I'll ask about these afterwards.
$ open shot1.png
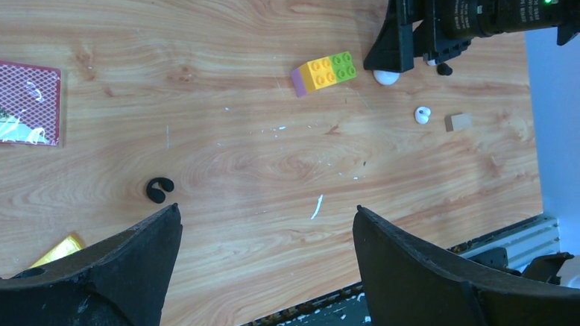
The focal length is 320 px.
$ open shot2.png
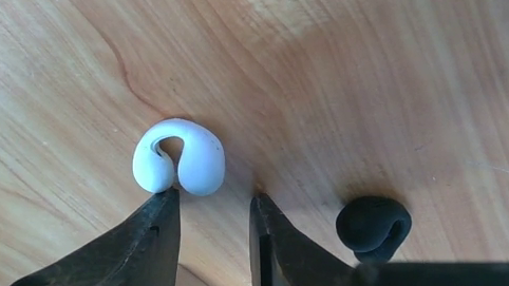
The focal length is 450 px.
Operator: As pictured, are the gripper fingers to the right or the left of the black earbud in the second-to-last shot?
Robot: Right
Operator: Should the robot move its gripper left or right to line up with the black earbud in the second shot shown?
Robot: Right
